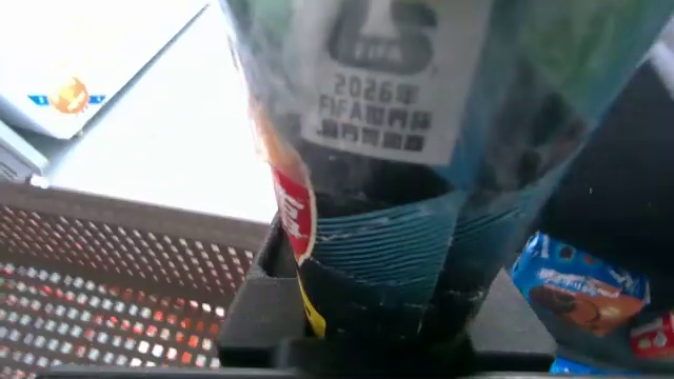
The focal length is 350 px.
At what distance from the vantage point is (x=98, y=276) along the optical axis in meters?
0.27

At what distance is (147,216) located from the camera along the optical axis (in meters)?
0.21

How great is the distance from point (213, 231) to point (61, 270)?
0.16 m

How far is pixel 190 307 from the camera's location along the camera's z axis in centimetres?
25.3

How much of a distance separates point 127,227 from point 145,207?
0.61 inches

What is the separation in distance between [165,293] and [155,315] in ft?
0.06

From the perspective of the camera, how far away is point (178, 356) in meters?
0.24

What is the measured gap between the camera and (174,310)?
25.3 cm

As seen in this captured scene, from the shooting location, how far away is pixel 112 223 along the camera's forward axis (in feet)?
0.70

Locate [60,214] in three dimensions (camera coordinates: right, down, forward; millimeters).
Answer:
(-174, 12, 219)

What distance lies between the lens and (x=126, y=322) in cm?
25.1

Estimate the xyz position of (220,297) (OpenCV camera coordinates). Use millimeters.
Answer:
(-82, 73, 247)

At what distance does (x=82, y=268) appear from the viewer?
0.875 ft

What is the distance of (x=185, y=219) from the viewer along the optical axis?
0.21 metres

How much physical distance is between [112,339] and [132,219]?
3.88 inches

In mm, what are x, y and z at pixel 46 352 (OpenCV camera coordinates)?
(-202, 110, 243)
